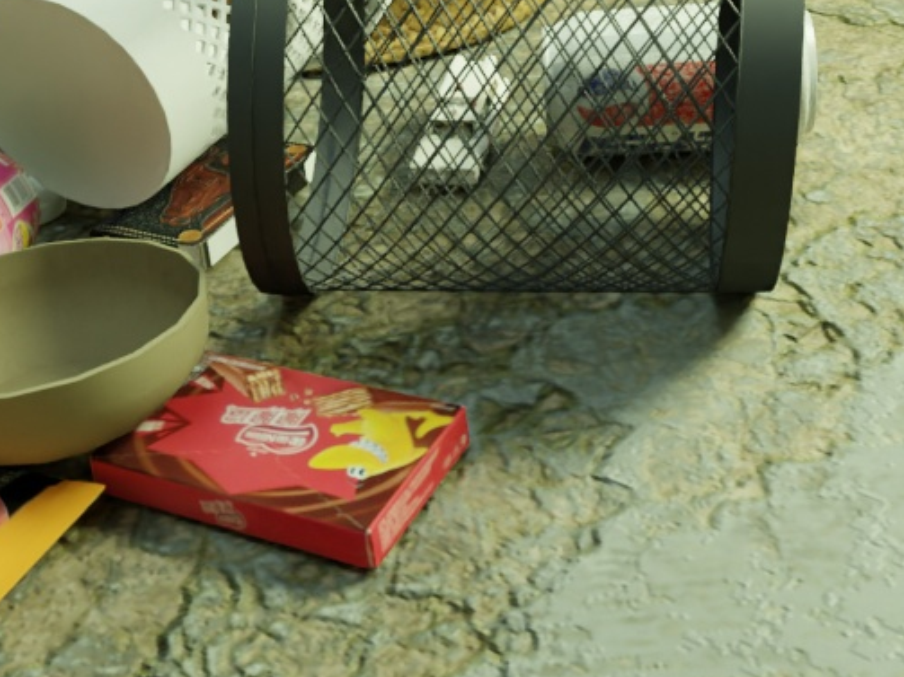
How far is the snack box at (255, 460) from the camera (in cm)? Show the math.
Edge pixels: (92, 455), (409, 527)
Real size ≈ 13.4 cm
Size in the image = sqrt((409 - 92)^2 + (527 - 455)^2) = 325 px
Focal length ≈ 1650 px
Distance from the camera = focal length * real size / size in the image = 1650 * 13.4 / 325 = 68.0 cm
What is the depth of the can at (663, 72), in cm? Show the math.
Edge pixels: (545, 89), (817, 70)
Real size ≈ 14.5 cm
Size in the image = sqrt((817 - 545)^2 + (89 - 70)^2) = 273 px
Distance from the camera = focal length * real size / size in the image = 1650 * 14.5 / 273 = 87.6 cm
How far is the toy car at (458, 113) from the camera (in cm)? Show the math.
Edge pixels: (489, 53), (437, 188)
Real size ≈ 8.1 cm
Size in the image = sqrt((489 - 437)^2 + (188 - 53)^2) = 145 px
Distance from the camera = focal length * real size / size in the image = 1650 * 8.1 / 145 = 92.2 cm
